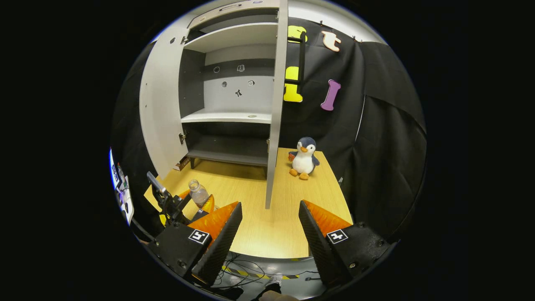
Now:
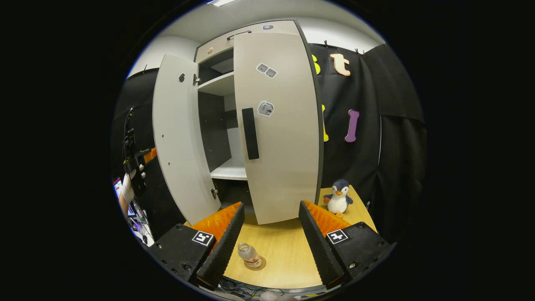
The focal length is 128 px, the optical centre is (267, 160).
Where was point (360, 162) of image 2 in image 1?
[335, 132]
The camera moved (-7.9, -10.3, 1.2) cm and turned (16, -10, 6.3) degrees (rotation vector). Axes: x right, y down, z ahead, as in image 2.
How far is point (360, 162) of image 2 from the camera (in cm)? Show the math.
Same point in image 1: (335, 132)
Lens distortion: too large to triangulate
Depth by eye ≈ 82.6 cm
